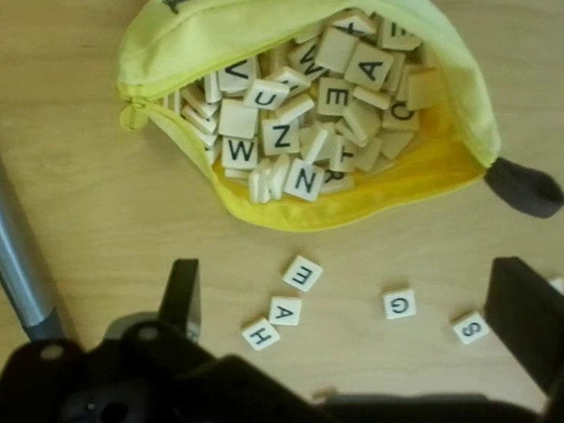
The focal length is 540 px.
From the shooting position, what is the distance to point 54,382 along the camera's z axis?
9.5 cm

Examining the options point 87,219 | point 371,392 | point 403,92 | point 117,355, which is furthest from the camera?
point 371,392

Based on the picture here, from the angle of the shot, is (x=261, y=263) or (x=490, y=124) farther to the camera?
(x=261, y=263)

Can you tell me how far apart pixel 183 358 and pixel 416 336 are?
0.282 m

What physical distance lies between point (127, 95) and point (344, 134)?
0.112 meters

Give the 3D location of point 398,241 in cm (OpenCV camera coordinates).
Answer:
(6.9, 1.8, 32.9)

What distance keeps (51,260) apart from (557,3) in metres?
0.308

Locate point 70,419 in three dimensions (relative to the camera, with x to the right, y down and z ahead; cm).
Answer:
(-3.9, 3.8, 9.7)

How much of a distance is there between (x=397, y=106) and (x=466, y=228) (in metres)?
0.094

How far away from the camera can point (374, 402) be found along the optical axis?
0.098m

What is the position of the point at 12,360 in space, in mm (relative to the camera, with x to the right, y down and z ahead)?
(-53, 29, 102)

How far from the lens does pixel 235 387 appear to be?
0.295ft

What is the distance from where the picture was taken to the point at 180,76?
0.233m

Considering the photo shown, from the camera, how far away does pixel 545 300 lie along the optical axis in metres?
0.135

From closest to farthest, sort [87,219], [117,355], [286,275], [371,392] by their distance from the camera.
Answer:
[117,355] → [87,219] → [286,275] → [371,392]

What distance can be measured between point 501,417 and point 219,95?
8.12 inches

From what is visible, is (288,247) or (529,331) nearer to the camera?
(529,331)

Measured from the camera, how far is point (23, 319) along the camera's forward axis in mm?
292

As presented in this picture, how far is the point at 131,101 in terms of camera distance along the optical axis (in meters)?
0.233

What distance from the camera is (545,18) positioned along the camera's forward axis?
0.283m

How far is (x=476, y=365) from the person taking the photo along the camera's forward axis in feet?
1.226

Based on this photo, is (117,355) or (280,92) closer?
(117,355)

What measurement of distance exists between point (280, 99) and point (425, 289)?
0.522 ft
